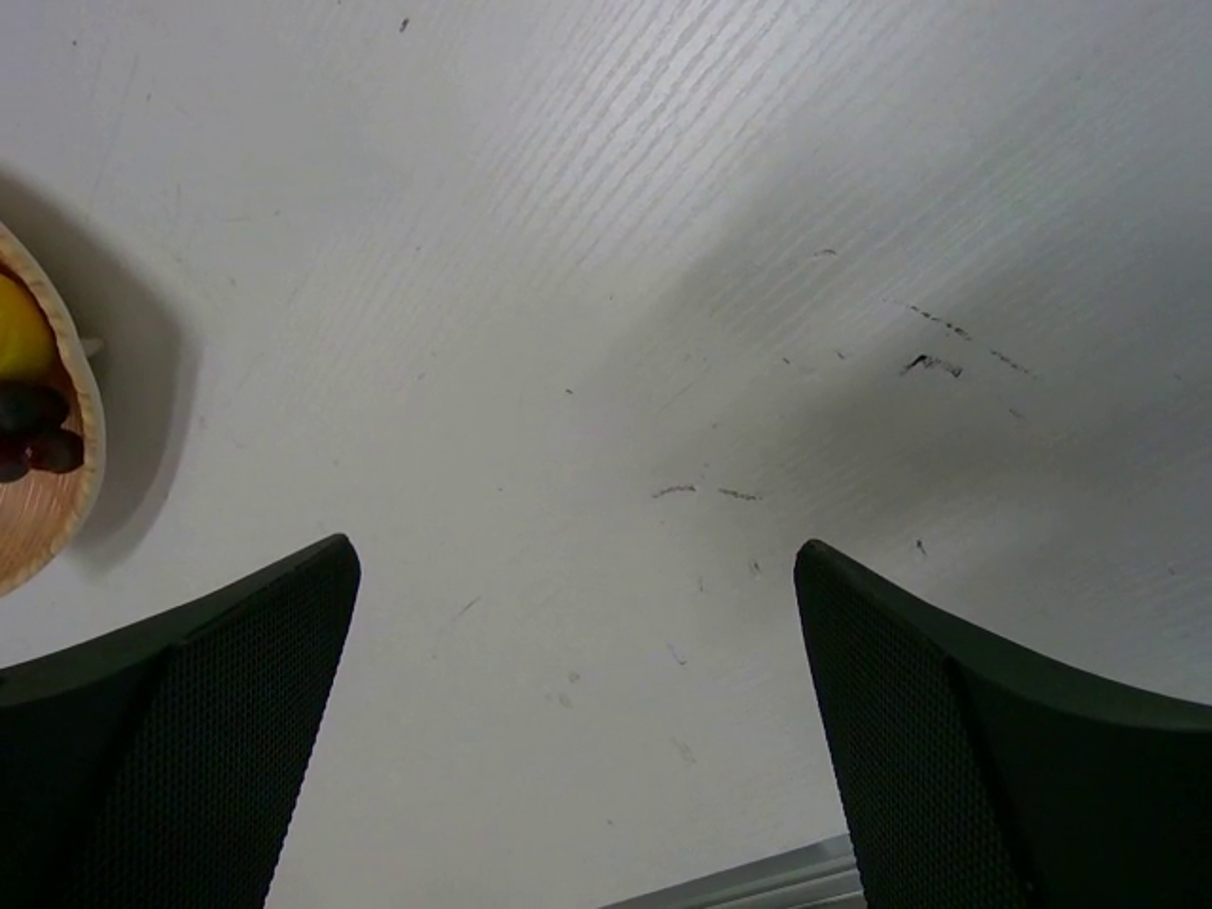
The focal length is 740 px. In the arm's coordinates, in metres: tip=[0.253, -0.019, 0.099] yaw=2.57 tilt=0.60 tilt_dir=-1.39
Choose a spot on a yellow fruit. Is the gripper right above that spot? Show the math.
Yellow fruit: at (27, 339)
Going straight down, the gripper lands at: (714, 402)
Gap right in the picture ≈ -0.288 m
Gap up in the picture ≈ -0.011 m, after correcting for the viewing angle (in raw pixels, the point is above the landing spot)
Picture right, in the arm's axes = (cos(yaw), sin(yaw)) = (cos(2.57), sin(2.57)) = (-0.841, 0.541)
Picture up, in the arm's axes = (-sin(yaw), cos(yaw)) = (-0.541, -0.841)
Move = gap right · picture right + gap up · picture up = -0.288 · (-0.841, 0.541) + (-0.011) · (-0.541, -0.841) = (0.248, -0.147) m
Target = tip + move = (0.253, -0.019) + (0.248, -0.147) = (0.501, -0.166) m
Length of the move = √(0.248² + (-0.147)²) = 0.288 m
Lined up (within 0.02 m)? 0.288 ≥ 0.02, so no
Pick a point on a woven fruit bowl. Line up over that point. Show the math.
Woven fruit bowl: at (44, 506)
Going straight down, the gripper lands at: (714, 402)
Gap right in the picture ≈ -0.342 m
Gap up in the picture ≈ -0.108 m
Picture right, in the arm's axes = (cos(yaw), sin(yaw)) = (cos(2.57), sin(2.57)) = (-0.841, 0.541)
Picture up, in the arm's axes = (-sin(yaw), cos(yaw)) = (-0.541, -0.841)
Move = gap right · picture right + gap up · picture up = -0.342 · (-0.841, 0.541) + (-0.108) · (-0.541, -0.841) = (0.346, -0.094) m
Target = tip + move = (0.253, -0.019) + (0.346, -0.094) = (0.599, -0.113) m
Length of the move = √(0.346² + (-0.094)²) = 0.359 m
Lined up already (within 0.02 m)? 0.359 ≥ 0.02, so no
